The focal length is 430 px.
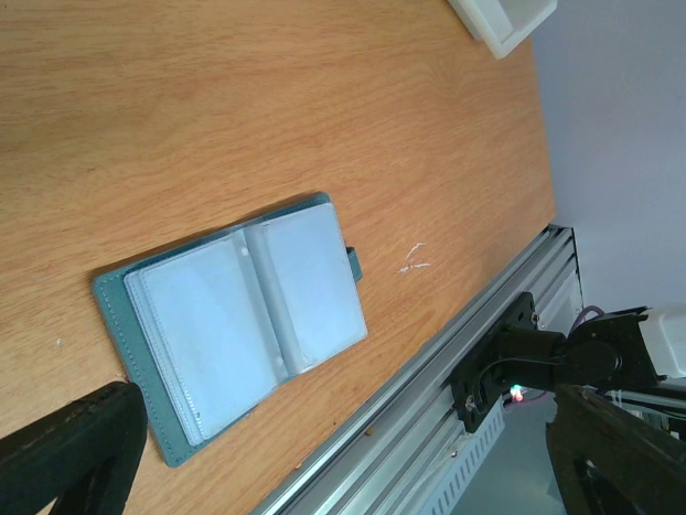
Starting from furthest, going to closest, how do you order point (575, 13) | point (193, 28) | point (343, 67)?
point (575, 13) > point (343, 67) > point (193, 28)

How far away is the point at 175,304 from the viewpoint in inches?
8.40

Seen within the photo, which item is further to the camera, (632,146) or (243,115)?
(632,146)

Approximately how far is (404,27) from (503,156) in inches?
8.34

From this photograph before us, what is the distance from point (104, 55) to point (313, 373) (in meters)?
0.22

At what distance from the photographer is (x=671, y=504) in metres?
0.06

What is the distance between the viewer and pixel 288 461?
0.28m

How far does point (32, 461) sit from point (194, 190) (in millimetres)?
184

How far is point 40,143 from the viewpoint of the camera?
181 millimetres

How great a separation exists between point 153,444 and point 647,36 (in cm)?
67.3

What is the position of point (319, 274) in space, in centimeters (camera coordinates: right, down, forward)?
(-1.5, 1.0, 27.3)

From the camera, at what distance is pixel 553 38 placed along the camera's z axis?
1.918 ft

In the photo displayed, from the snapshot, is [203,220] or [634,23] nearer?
[203,220]

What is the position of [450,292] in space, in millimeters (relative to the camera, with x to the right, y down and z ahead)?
(105, 34, 420)

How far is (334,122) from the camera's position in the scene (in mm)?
306

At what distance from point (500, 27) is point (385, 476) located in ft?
1.38

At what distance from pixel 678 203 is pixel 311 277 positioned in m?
0.57

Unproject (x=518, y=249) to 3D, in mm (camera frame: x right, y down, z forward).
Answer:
(221, -10, 540)

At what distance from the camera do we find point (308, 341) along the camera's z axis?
26.8cm

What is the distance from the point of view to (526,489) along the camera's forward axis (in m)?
0.54

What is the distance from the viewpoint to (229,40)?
0.807ft

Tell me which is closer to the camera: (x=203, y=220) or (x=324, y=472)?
(x=203, y=220)

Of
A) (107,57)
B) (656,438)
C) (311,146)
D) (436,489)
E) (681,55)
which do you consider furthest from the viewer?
(681,55)
